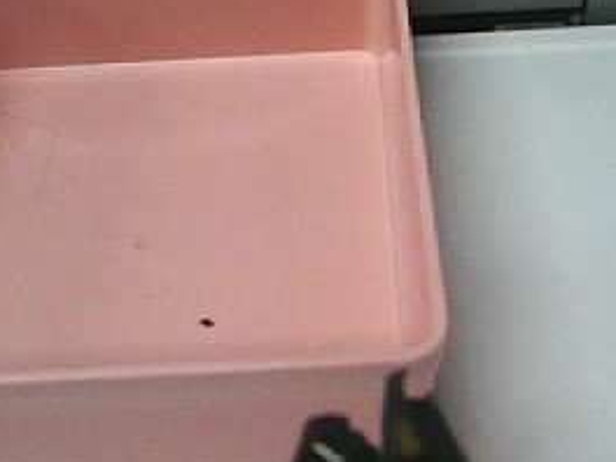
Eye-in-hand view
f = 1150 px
Q: What's farther from the viewpoint: the spot at column 220, row 260 or the spot at column 320, row 113?
A: My answer is the spot at column 320, row 113.
Q: Work out how far the spot at column 586, row 288 is from the camera's viewpoint.
A: Around 18.3 inches.
Q: What depth would a depth sensor at the camera report for the spot at column 234, row 64?
A: I'd estimate 23.4 inches.
Q: the spot at column 306, row 400 further from lens than the spot at column 449, row 229
Answer yes or no.
A: no
Q: What's the distance to the spot at column 337, row 5 from the camera position?
A: About 22.9 inches.
Q: How far does the spot at column 586, row 288 sit from the spot at column 320, row 113?
A: Straight line: 6.5 inches.
